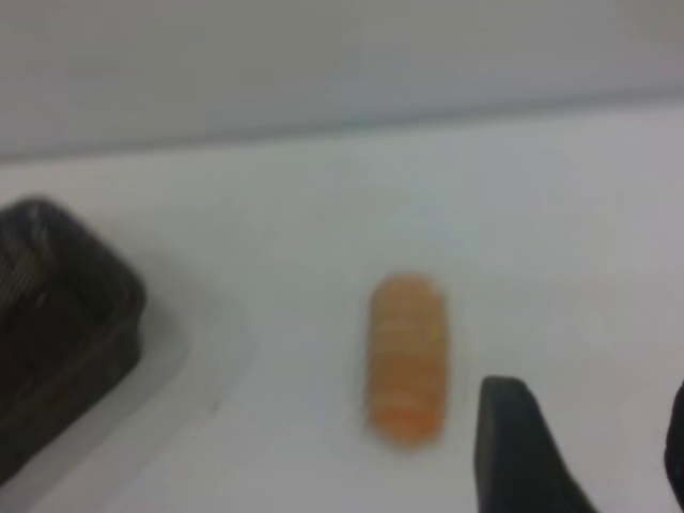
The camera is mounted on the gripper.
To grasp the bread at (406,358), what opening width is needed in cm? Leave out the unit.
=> 6.0
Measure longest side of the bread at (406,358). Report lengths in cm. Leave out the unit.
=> 13.7
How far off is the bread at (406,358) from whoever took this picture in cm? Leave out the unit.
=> 47.9
